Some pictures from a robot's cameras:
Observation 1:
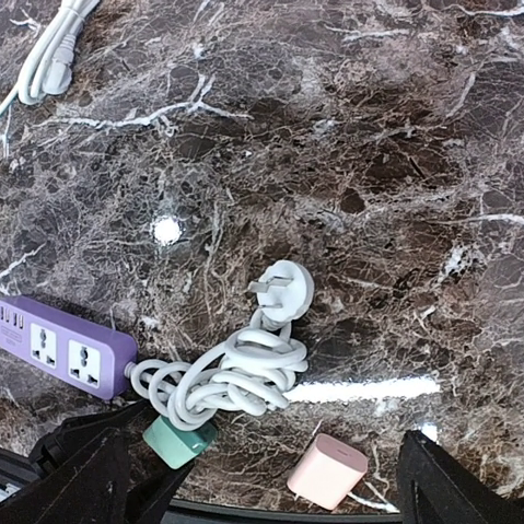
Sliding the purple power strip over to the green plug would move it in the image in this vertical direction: down.
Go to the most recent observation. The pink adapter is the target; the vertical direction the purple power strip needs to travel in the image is down.
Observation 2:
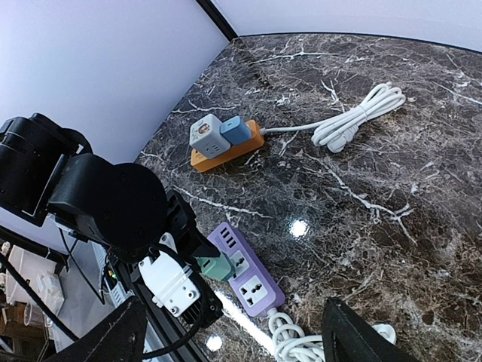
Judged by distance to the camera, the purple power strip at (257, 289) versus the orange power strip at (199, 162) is closer.
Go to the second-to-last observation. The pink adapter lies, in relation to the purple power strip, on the right side of it in the image.
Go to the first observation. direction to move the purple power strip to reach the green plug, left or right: right
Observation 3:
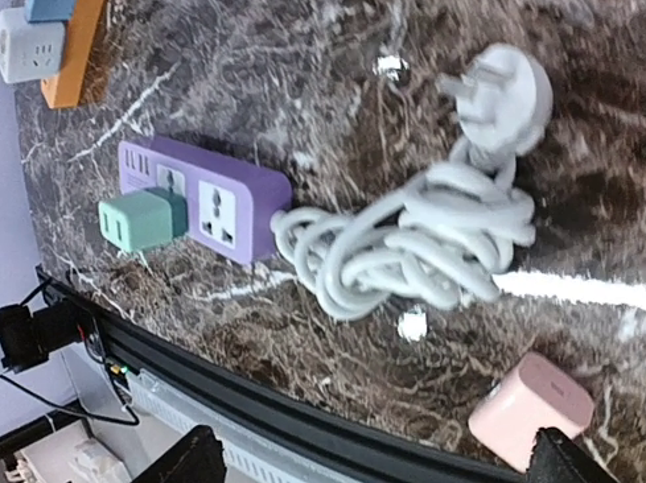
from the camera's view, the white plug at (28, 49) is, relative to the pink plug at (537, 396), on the left.
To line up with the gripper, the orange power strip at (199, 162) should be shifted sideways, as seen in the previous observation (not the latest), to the right.
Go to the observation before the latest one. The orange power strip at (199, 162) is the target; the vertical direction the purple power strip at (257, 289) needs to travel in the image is up.
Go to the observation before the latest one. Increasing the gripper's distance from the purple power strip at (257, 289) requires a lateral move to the left.
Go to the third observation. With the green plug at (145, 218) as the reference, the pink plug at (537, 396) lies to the right in the picture.
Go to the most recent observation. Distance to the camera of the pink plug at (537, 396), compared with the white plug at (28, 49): closer.
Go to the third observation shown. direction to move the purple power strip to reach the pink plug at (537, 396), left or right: right
